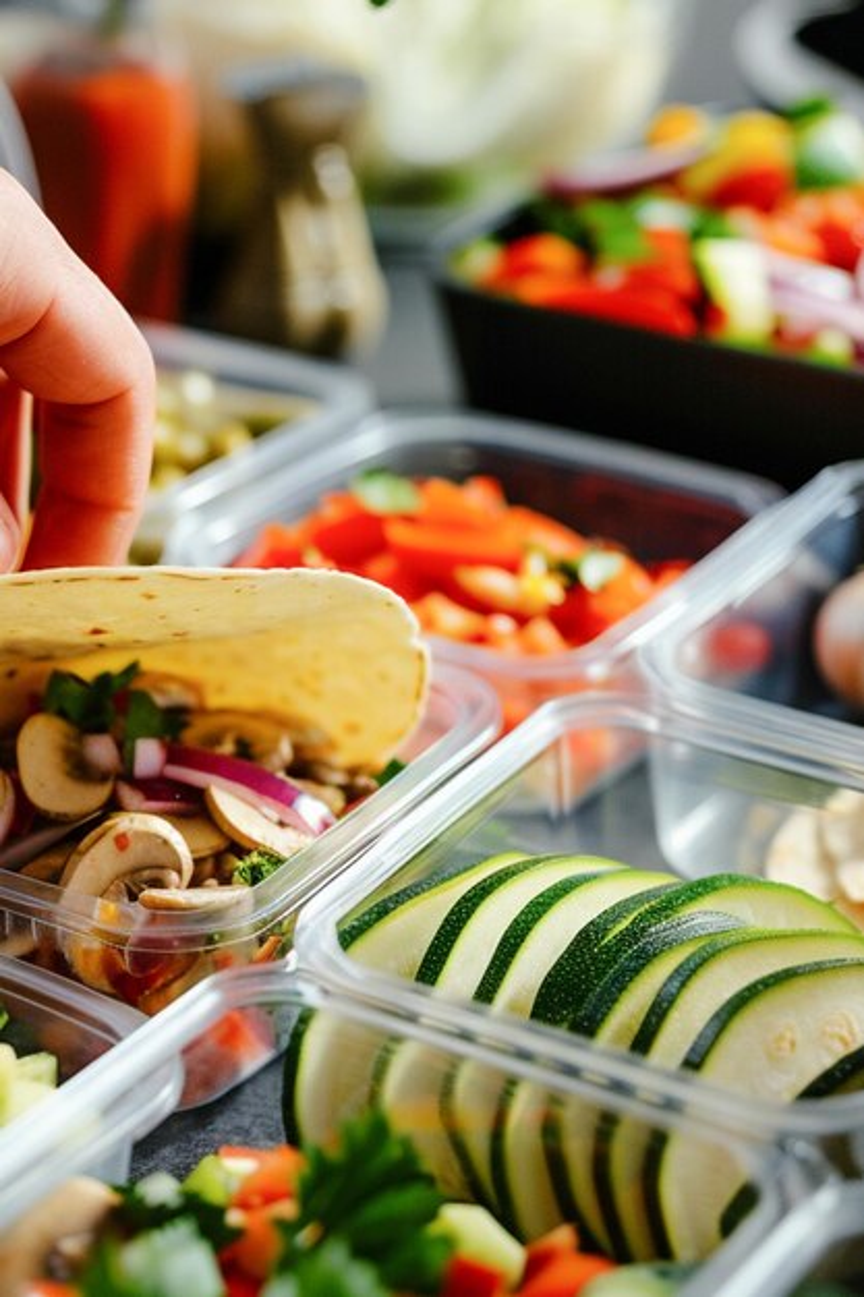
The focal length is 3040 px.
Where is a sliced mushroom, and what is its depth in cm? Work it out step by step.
Pixel: (121, 879)
Endpoints: (73, 970), (154, 815)
Size in the image = √((154 - 73)² + (970 - 815)²) = 175 px
Actual size ≈ 3.7 cm
Distance = focal length · actual size / size in the image = 3040 · 3.7 / 175 = 64.3 cm
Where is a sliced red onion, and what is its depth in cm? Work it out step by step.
Pixel: (249, 786)
Endpoints: (168, 753), (334, 821)
Size in the image = √((334 - 168)² + (821 - 753)²) = 179 px
Actual size ≈ 3.9 cm
Distance = focal length · actual size / size in the image = 3040 · 3.9 / 179 = 66.2 cm
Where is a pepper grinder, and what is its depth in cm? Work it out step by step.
Pixel: (303, 216)
Endpoints: (299, 59), (309, 351)
Size in the image = √((309 - 299)² + (351 - 59)²) = 292 px
Actual size ≈ 9.3 cm
Distance = focal length · actual size / size in the image = 3040 · 9.3 / 292 = 96.8 cm
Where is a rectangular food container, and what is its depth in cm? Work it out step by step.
Pixel: (527, 477)
Endpoints: (187, 510), (775, 498)
Size in the image = √((775 - 187)² + (510 - 498)²) = 588 px
Actual size ≈ 16.4 cm
Distance = focal length · actual size / size in the image = 3040 · 16.4 / 588 = 84.8 cm
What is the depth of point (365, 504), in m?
0.81
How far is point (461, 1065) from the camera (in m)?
0.58
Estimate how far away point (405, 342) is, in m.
1.03
